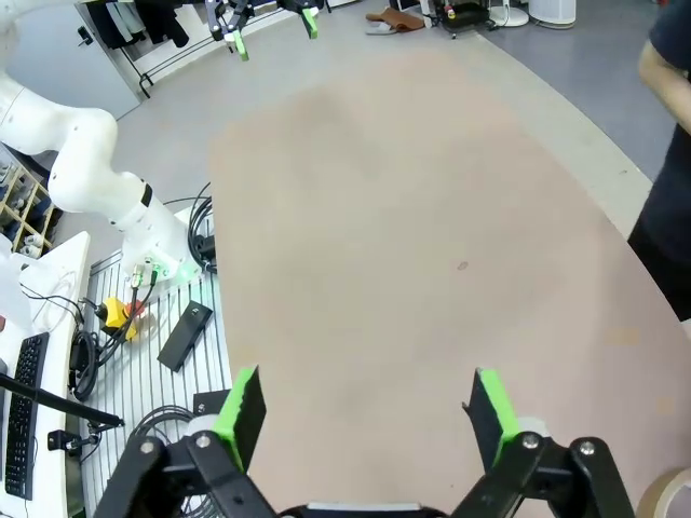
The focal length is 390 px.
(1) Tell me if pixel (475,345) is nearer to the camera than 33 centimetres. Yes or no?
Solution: no
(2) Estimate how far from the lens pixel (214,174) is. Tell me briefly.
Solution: Seen from the camera, pixel (214,174) lies at a depth of 76.9 centimetres.
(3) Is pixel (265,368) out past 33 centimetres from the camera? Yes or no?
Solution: yes
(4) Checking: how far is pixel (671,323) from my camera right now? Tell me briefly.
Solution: Seen from the camera, pixel (671,323) lies at a depth of 37.0 centimetres.
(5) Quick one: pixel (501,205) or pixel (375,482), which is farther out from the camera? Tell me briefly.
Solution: From the camera's viewpoint, the farther of pixel (375,482) and pixel (501,205) is pixel (501,205).
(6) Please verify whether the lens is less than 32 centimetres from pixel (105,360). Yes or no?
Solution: no
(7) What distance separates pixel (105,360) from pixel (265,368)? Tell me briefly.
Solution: The direct distance between pixel (105,360) and pixel (265,368) works out to 48.9 centimetres.
